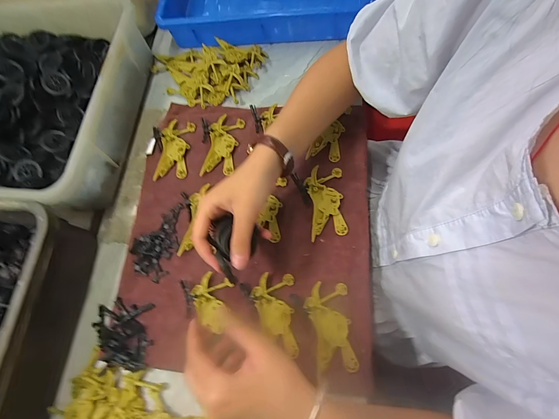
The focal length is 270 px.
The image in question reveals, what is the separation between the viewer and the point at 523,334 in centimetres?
17.9

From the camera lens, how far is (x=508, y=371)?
0.207 m

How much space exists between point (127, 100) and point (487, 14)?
0.470 m

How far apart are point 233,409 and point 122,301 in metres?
0.239

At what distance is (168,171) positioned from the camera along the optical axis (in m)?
0.428

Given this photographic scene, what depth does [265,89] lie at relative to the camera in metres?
0.470

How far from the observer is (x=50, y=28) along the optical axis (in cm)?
48.7

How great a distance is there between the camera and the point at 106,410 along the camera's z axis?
329mm

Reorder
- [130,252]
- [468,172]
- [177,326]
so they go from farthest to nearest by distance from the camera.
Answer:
[130,252] → [177,326] → [468,172]

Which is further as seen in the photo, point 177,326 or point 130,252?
point 130,252

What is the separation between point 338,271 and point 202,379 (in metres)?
0.200

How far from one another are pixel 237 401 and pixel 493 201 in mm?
243

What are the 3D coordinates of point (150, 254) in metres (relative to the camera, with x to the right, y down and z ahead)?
(-0.183, 0.063, 0.384)

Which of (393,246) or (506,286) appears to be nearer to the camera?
(506,286)

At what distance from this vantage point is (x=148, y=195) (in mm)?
421

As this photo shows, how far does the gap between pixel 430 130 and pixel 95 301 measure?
0.464 metres

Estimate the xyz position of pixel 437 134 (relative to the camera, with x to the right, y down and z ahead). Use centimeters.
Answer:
(13.7, -6.5, 23.5)

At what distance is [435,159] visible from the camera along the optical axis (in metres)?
0.233

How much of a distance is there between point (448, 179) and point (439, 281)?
90 mm

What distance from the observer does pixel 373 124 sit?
532 mm

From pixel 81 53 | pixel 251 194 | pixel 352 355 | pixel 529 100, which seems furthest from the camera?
pixel 81 53

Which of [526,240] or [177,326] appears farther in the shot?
[177,326]

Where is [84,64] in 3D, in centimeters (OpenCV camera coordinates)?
(-33.3, -24.8, 46.1)
